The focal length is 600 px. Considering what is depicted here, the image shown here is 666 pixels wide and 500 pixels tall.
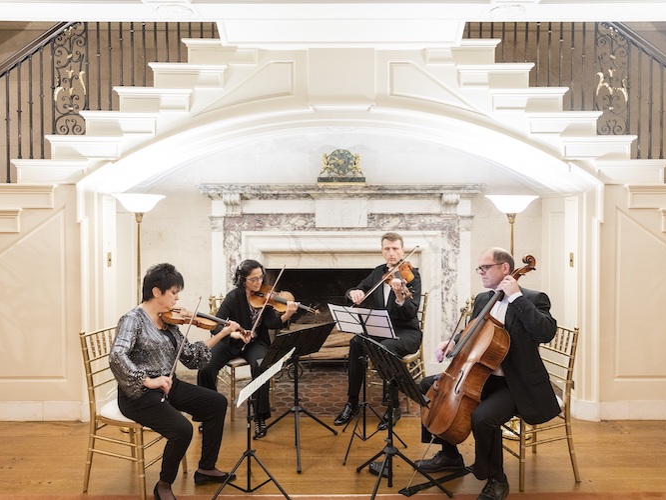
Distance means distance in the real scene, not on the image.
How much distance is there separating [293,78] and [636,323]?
3.34 m

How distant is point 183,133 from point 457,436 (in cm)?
299

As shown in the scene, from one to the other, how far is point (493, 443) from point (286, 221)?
3.25m

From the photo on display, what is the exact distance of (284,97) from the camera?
4.57 metres

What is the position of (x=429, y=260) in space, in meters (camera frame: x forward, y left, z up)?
(6.00, -0.98, -0.11)

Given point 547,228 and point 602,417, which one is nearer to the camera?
point 602,417

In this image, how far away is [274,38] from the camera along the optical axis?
171 inches

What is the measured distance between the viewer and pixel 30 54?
4.67 m

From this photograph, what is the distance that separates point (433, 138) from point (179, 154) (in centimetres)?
218

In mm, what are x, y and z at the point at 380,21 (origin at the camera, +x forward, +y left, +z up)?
(4066, -327, 1557)

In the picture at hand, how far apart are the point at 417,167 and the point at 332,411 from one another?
2.54 metres

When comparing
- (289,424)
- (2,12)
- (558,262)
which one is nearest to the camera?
(2,12)

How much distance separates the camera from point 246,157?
5982 millimetres

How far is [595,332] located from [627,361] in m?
0.36

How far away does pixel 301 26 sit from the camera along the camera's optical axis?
413 centimetres

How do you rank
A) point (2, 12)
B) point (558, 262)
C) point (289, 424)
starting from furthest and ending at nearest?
point (558, 262)
point (289, 424)
point (2, 12)

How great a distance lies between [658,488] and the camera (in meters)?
3.54

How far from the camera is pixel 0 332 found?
15.5ft

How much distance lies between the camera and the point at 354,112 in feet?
15.3

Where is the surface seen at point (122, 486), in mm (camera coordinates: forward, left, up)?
(3661, 1286, -1442)

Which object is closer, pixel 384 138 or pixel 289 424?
pixel 289 424

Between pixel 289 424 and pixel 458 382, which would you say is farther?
pixel 289 424

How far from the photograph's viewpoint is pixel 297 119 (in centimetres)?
478
